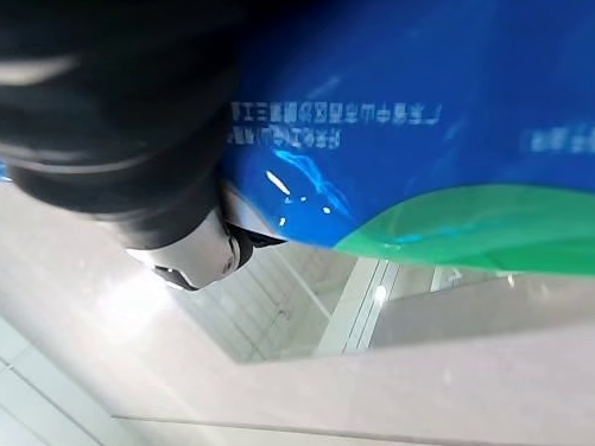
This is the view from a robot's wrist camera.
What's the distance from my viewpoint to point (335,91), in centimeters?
6.9 cm
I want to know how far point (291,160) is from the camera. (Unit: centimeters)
7.5 cm
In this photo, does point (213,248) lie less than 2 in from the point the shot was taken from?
No
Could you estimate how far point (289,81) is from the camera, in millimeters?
72 mm
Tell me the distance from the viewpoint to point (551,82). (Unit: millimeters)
60 mm
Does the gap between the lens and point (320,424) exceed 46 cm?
Yes
